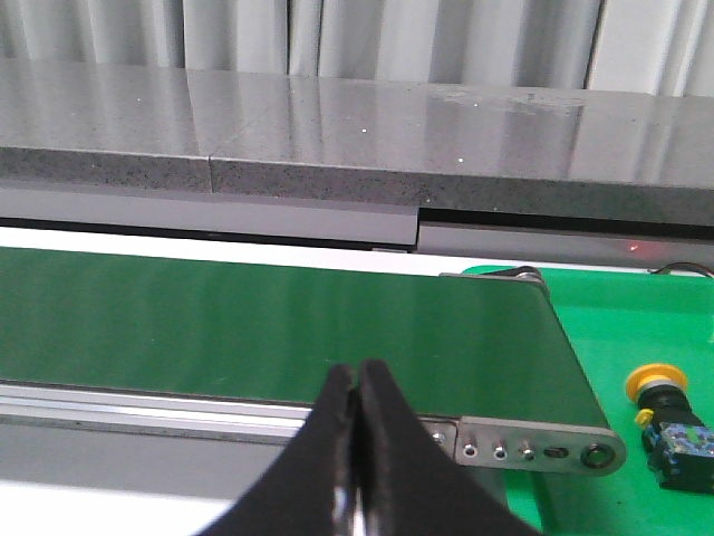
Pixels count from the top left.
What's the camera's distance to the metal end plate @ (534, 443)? 27 cm
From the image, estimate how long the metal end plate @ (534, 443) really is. 8 cm
